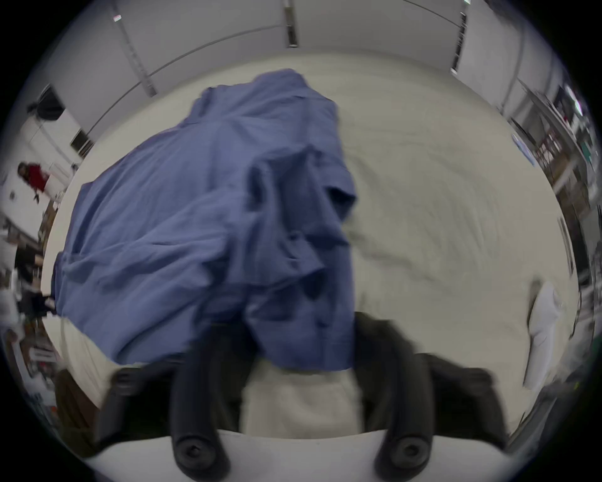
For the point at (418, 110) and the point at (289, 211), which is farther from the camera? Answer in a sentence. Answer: For the point at (418, 110) versus the point at (289, 211), the deeper object is the point at (418, 110).
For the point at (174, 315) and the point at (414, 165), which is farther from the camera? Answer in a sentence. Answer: For the point at (174, 315) versus the point at (414, 165), the deeper object is the point at (414, 165).
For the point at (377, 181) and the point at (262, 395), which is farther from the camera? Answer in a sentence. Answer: For the point at (377, 181) versus the point at (262, 395), the deeper object is the point at (377, 181).
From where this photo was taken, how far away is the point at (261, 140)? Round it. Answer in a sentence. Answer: The point at (261, 140) has a depth from the camera of 0.13 meters.
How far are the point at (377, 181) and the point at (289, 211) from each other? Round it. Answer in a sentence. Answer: The segment joining the point at (377, 181) and the point at (289, 211) has a length of 0.08 meters.
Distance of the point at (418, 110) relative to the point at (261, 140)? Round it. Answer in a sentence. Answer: Taking depth into account, the point at (261, 140) and the point at (418, 110) are 0.23 meters apart.
